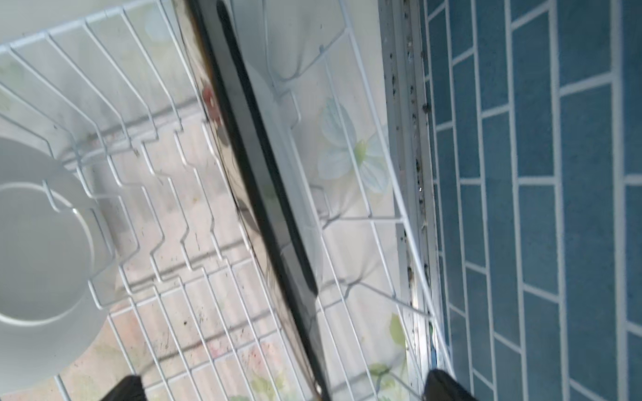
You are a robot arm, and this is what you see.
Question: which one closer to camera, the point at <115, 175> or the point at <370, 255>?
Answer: point at <115, 175>

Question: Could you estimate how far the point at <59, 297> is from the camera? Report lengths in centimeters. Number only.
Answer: 21.8

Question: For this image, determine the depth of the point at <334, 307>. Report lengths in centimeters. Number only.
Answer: 36.9

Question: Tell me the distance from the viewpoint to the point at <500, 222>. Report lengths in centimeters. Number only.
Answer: 34.0

